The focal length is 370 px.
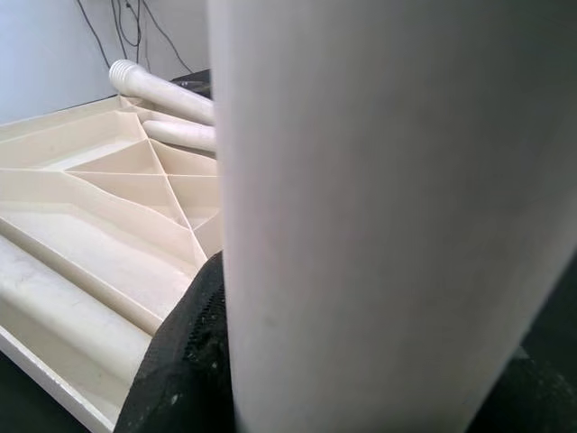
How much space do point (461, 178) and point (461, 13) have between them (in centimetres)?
1.8

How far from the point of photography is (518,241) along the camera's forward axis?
0.049 m

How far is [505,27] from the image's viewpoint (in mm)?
38

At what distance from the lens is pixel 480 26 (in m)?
0.038

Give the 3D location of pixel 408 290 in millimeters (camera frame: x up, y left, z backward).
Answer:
(-11, -17, -51)

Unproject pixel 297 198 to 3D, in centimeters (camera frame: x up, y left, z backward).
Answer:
(0.2, -0.1, -4.9)

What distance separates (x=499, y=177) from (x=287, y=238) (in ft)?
0.092

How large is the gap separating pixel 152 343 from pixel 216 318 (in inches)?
0.46

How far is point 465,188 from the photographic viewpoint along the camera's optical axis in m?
0.045

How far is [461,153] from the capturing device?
4.4cm

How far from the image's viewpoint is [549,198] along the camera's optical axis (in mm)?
46

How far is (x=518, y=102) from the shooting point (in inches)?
1.61

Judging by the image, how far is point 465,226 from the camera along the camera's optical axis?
0.047 m

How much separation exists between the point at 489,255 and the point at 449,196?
0.011 metres

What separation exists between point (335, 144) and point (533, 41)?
0.023 meters

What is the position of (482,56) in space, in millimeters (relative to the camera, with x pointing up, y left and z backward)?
(17, -21, -39)

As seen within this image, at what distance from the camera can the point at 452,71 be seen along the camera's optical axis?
0.040 meters
